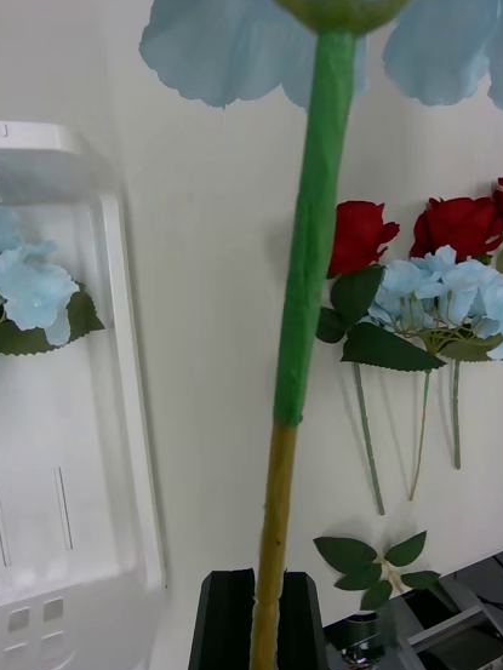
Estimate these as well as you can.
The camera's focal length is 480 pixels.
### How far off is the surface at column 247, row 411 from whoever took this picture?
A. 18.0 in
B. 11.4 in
A

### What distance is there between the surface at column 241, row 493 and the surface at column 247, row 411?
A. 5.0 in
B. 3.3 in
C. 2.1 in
B

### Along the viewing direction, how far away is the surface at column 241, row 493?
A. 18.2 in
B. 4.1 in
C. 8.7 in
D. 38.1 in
A

